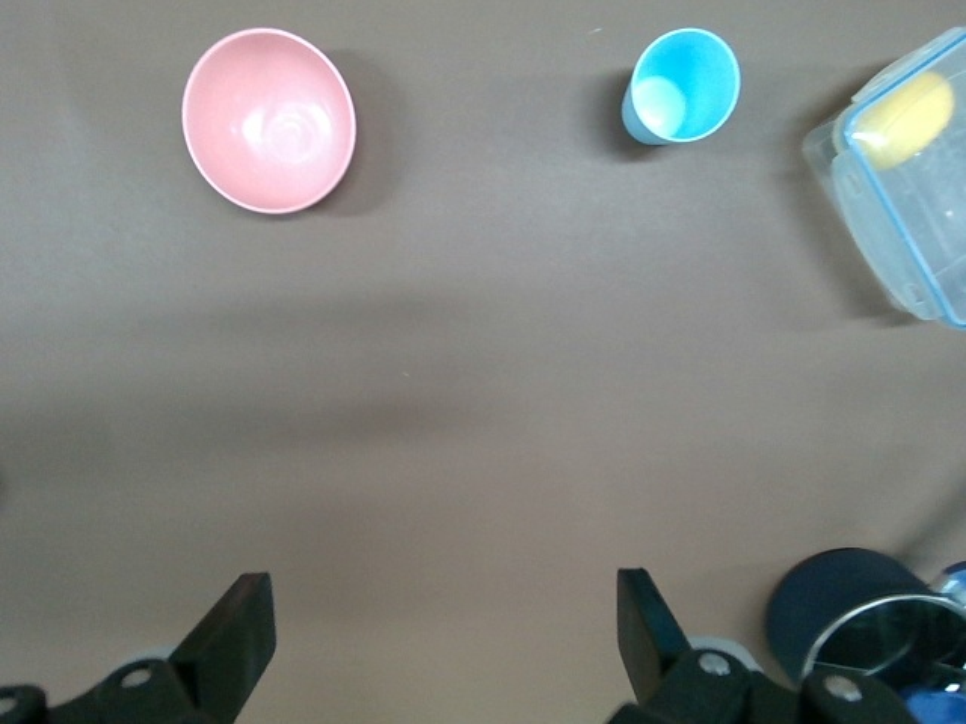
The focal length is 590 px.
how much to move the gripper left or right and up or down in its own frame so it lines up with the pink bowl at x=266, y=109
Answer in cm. 16.7cm to the left, then 23.2cm up
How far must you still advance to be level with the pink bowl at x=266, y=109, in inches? around 13.6in
